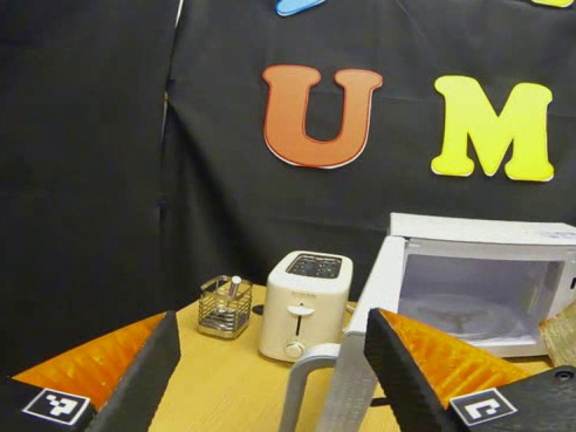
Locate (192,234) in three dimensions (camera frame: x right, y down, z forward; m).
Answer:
(-0.248, 0.060, 0.960)

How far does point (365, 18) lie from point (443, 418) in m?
1.004

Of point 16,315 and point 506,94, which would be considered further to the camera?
point 506,94

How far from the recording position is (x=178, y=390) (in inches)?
16.56

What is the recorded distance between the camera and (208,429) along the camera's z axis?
0.356 metres

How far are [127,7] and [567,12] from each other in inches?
47.77

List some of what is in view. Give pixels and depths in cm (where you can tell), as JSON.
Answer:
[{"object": "microwave", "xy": [509, 280]}, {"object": "white toaster", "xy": [304, 303], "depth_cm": 49.6}, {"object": "wire basket", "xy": [225, 306]}, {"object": "door", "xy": [347, 397]}]

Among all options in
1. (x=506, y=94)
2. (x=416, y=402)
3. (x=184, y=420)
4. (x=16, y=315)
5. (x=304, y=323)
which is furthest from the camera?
(x=506, y=94)

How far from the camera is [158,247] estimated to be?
96.3 centimetres

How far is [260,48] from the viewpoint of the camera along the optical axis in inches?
35.09

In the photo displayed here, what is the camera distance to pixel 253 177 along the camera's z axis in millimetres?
924

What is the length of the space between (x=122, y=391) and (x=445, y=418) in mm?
84

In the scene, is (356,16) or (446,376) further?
(356,16)

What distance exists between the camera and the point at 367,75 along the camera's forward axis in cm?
85.1

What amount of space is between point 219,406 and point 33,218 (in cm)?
57.8

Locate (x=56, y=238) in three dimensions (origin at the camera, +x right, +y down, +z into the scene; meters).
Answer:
(-0.507, 0.076, 0.717)

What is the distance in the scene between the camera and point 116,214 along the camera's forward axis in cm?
83.6

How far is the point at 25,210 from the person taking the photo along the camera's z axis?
0.644 metres
